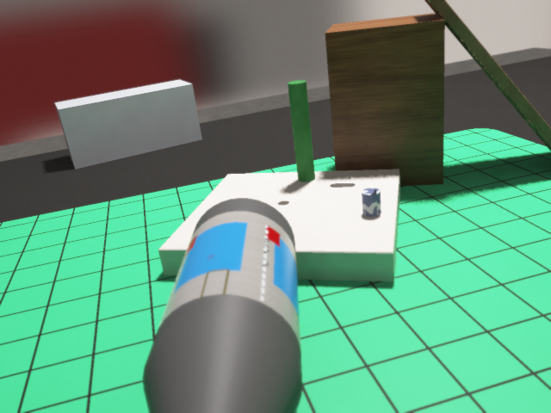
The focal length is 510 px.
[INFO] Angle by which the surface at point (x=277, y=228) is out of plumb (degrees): 41
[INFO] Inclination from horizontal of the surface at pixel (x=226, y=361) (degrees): 28
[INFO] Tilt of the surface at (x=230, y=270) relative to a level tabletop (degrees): 9
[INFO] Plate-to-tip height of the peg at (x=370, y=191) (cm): 1.2
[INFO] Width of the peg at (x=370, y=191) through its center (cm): 1.0
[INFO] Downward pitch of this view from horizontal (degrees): 23
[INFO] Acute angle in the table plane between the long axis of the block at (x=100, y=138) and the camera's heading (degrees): 67
